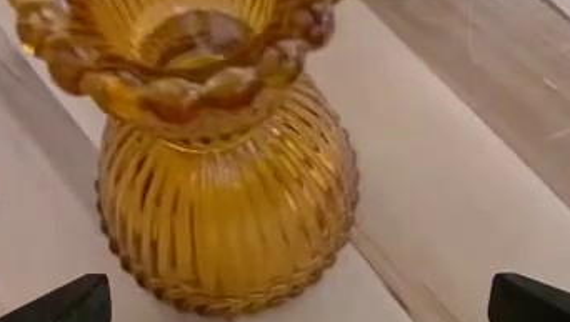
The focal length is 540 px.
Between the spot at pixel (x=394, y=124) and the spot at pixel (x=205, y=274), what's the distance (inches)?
2.7 in.
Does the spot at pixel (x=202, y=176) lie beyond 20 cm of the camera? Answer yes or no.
No.
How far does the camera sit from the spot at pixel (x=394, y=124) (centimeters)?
15.3 cm.
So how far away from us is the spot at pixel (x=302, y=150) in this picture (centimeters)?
11.7 cm.
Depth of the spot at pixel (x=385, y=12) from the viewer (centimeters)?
16.5 cm.
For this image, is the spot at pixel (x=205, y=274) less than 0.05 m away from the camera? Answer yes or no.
No.
